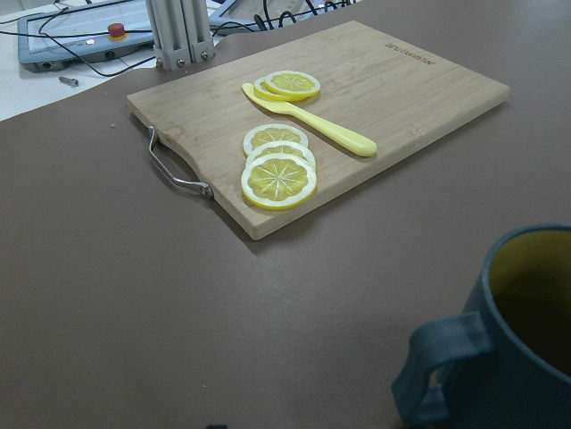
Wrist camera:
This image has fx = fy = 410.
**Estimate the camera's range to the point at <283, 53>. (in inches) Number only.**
19.6

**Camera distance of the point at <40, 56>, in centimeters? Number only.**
72.0

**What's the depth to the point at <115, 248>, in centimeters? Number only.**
30.8

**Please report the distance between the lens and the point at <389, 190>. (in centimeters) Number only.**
34.7

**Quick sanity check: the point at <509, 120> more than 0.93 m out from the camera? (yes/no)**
No

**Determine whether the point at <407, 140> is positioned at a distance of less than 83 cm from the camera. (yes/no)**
Yes

